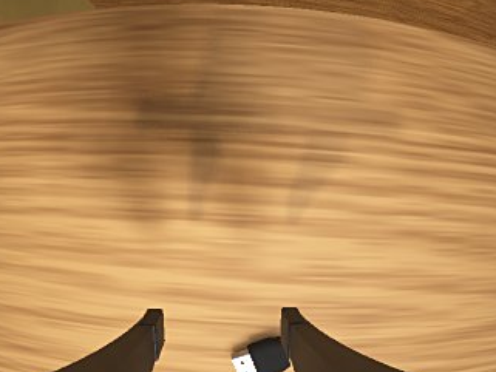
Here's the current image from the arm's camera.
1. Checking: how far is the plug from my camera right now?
19.2 cm.
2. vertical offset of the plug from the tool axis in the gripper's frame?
4.3 cm down.
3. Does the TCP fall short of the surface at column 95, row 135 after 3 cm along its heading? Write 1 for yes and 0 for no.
1
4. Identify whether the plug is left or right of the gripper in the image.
Right.
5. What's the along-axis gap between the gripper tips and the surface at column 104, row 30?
7.0 cm.
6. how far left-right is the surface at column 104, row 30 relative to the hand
6.8 cm to the left.
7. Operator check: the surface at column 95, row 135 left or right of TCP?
Left.
